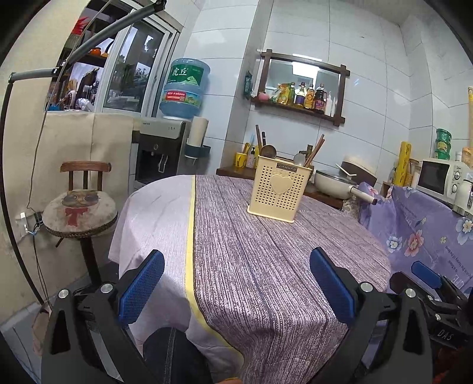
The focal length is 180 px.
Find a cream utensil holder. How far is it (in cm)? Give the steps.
Location: (280, 184)
Edge pixels: (254, 183), (302, 194)
Size in the image = √((302 − 254)² + (194 − 183)²) = 49 px
Physical size ≈ 13.2 cm
Depth = focal length × physical size ÷ size in the image = 180 × 13.2 ÷ 49 = 48.5 cm
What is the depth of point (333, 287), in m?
0.075
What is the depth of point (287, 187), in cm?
45.2
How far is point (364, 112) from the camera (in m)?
1.111
